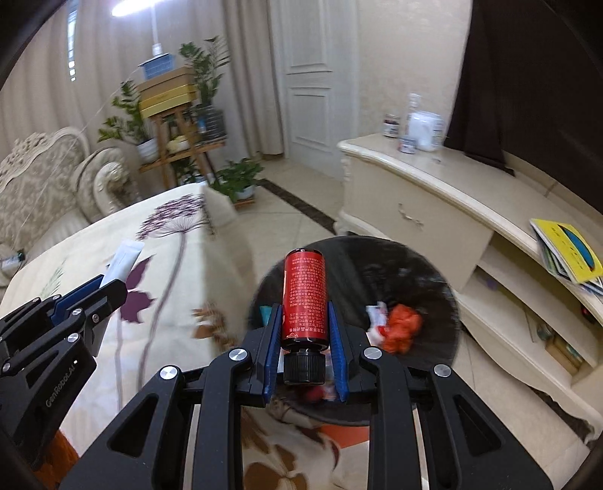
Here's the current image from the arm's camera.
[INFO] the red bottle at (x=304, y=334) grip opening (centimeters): 2.1
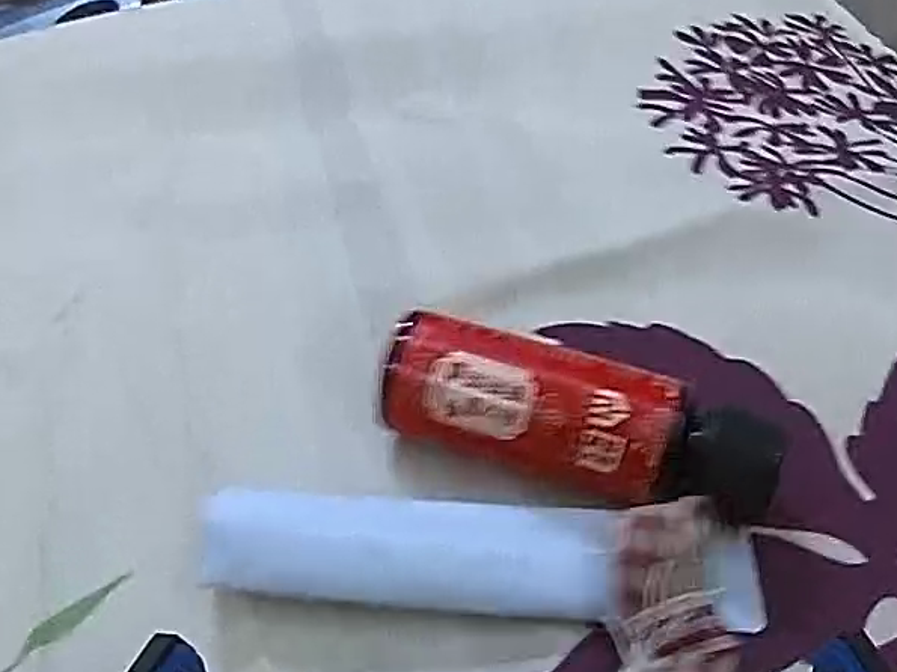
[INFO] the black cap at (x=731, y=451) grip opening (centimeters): 1.7
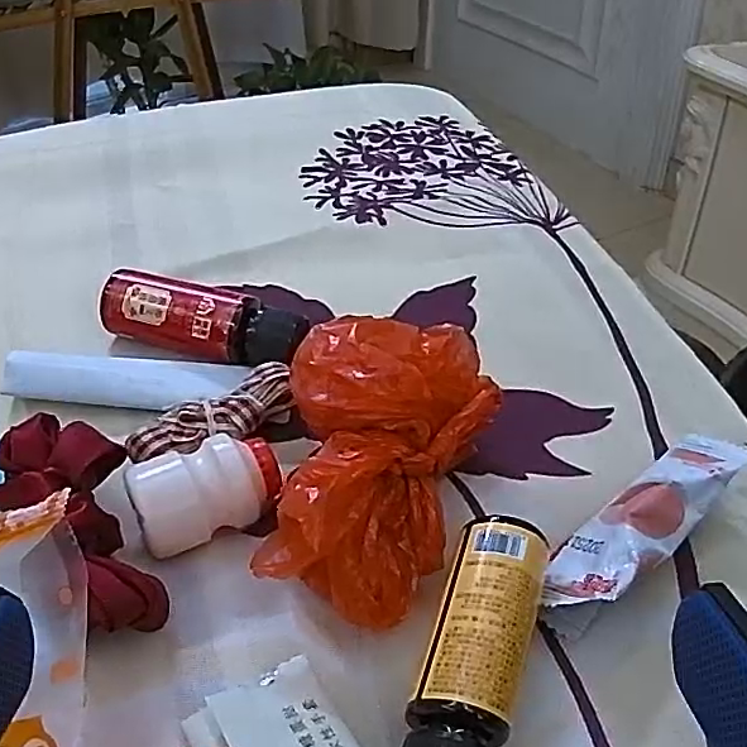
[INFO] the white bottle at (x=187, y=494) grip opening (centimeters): 2.1
